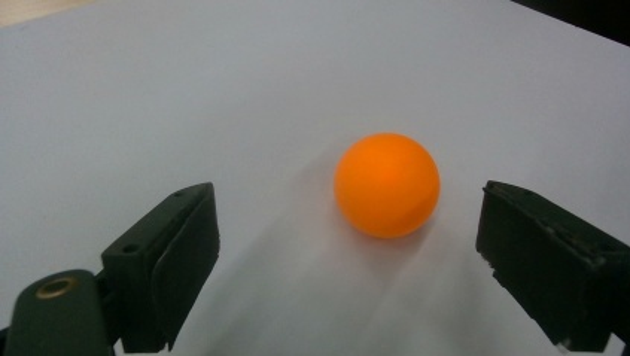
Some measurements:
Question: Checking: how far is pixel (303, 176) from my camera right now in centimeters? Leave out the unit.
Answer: 14.7

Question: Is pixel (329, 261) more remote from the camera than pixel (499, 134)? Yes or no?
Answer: No

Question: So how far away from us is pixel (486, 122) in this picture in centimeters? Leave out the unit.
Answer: 18.0

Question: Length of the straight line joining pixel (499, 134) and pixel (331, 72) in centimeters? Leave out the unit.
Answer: 10.1

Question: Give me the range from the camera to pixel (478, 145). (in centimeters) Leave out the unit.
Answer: 17.0

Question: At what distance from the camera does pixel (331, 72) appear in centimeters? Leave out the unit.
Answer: 19.3

